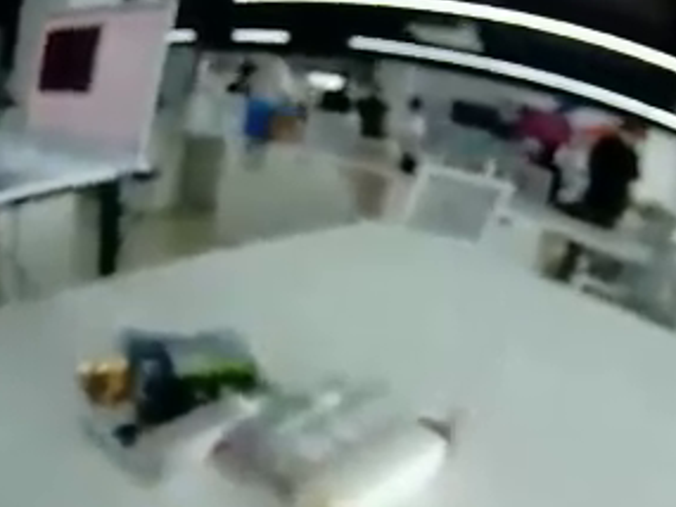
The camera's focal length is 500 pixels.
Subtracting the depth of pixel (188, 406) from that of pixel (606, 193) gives 3121 mm.
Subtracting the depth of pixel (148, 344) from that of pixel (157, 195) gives 2900 mm.
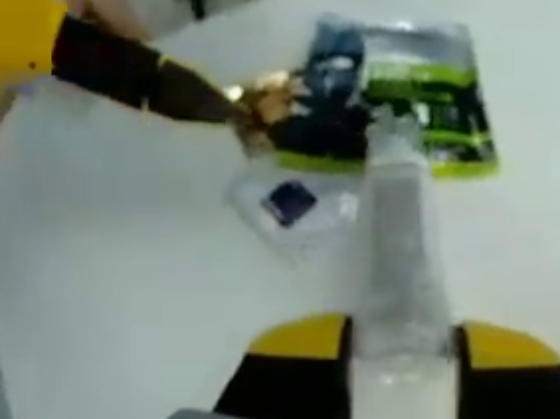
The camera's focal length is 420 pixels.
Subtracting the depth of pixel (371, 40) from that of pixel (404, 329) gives -169 mm.
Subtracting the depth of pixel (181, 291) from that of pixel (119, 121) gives 86 mm.
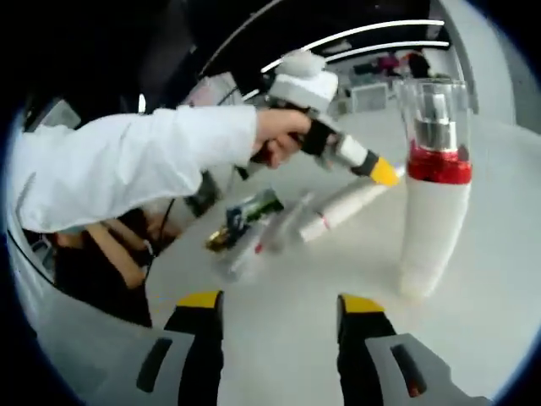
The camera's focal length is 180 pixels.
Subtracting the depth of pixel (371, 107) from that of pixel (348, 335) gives -1283 mm.
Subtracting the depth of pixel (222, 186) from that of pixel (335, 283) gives -1701 mm.
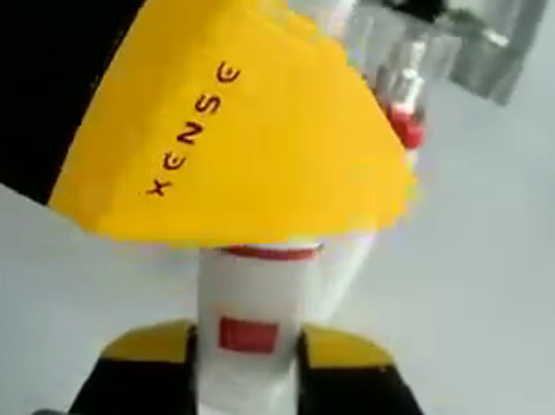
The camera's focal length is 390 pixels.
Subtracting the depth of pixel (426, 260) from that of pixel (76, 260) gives -93 mm.
